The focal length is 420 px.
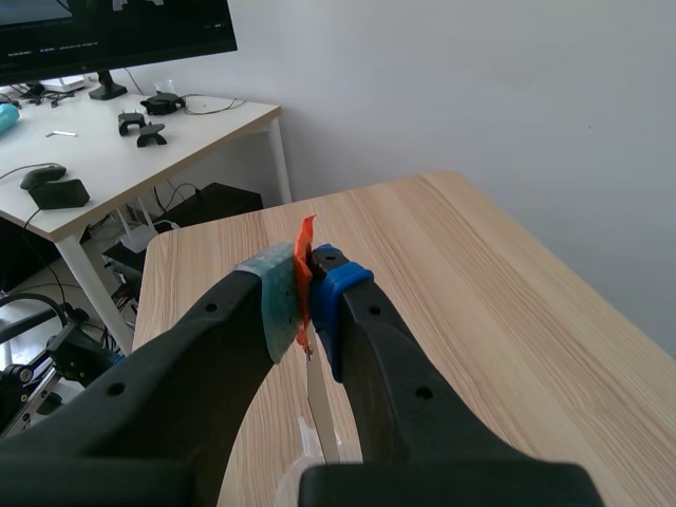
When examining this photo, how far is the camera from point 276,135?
1.23 meters

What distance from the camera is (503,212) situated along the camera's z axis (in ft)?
2.28

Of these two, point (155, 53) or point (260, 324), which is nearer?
point (260, 324)

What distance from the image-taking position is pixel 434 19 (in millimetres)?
847

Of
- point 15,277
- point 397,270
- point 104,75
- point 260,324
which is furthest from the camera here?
point 15,277

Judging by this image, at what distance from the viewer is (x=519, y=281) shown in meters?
0.57

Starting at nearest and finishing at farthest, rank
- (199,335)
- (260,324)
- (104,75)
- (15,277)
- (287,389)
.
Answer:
1. (199,335)
2. (260,324)
3. (287,389)
4. (104,75)
5. (15,277)

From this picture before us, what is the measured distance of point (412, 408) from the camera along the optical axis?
0.06 meters

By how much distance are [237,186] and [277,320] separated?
1472 mm

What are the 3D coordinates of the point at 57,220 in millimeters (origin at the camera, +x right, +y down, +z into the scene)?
(-570, -62, 810)

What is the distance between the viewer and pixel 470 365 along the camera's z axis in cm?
47.0

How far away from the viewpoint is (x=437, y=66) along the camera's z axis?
0.90 meters

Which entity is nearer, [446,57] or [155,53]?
[446,57]

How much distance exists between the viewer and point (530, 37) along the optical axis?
0.76 metres

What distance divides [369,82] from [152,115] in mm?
692

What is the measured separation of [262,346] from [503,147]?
3.019ft

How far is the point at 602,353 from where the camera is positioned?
46.7 centimetres

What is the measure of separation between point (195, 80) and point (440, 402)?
1542mm

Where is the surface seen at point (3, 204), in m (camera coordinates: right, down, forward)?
(-0.745, -0.103, 0.890)

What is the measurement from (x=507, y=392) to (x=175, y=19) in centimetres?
115.1

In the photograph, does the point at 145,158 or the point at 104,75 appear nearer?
the point at 145,158

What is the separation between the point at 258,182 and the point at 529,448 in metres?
1.23

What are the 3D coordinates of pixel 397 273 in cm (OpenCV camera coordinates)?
(7.7, 3.2, 60.4)
